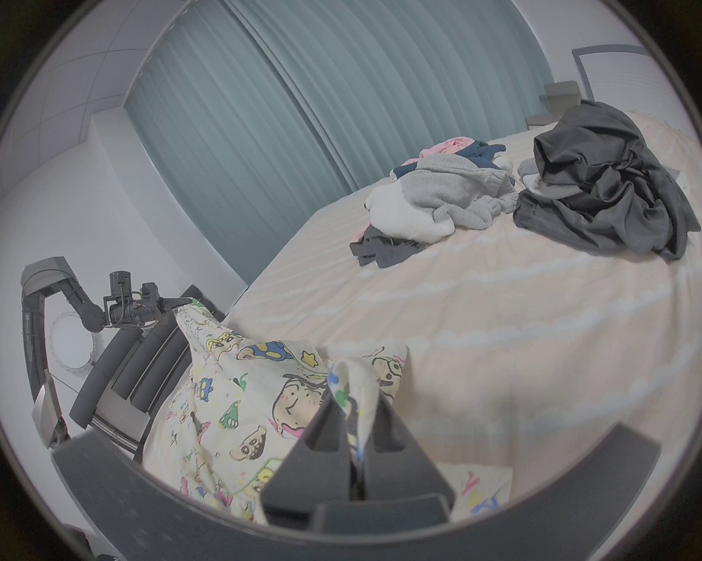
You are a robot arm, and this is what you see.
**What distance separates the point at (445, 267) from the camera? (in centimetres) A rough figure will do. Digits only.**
23

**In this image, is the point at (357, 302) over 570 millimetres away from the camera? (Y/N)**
N

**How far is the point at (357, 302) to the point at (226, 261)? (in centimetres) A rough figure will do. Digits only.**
215

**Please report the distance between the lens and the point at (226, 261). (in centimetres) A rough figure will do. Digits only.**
188

